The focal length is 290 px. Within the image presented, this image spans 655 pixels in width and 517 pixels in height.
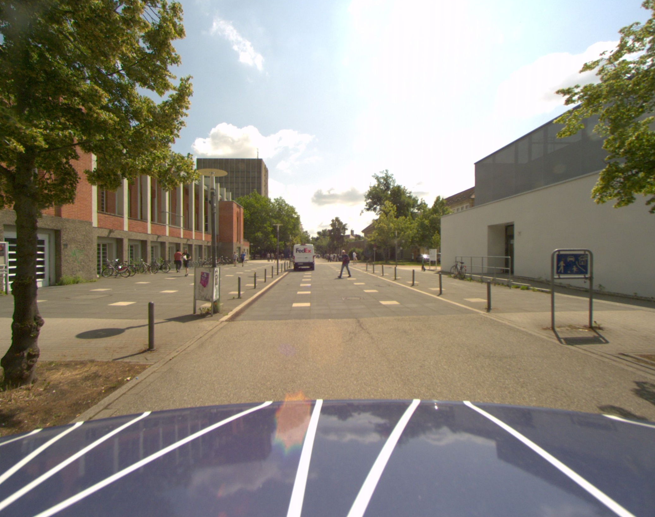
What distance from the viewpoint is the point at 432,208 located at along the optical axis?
139ft

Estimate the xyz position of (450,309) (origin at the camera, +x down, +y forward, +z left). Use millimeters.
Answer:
(1511, 8606, -3615)

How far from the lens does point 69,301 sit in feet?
31.7

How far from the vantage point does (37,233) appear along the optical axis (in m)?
11.7

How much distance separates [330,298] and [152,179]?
795 centimetres

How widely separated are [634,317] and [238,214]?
4257 centimetres

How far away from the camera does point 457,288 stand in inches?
520

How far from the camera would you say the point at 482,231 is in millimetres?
17829

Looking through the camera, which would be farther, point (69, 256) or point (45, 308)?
point (69, 256)

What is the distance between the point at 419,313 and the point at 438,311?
0.60m

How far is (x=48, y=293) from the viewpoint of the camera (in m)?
11.1

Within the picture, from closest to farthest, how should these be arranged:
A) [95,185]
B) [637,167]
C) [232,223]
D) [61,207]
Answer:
[61,207], [95,185], [637,167], [232,223]

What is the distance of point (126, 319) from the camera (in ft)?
24.2

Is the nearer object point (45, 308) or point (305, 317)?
point (305, 317)

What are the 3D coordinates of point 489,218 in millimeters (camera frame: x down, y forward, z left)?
(-2371, 17139, -9502)

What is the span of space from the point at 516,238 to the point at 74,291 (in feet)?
67.7

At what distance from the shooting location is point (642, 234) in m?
9.33

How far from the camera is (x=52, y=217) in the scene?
3.90 meters

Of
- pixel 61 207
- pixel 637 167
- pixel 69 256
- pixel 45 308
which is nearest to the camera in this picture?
pixel 61 207

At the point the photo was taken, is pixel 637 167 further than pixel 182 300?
No

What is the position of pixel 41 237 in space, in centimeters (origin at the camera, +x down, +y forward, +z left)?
(-92, 1196, 1227)

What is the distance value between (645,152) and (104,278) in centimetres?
2232

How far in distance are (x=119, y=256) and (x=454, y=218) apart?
24185 mm
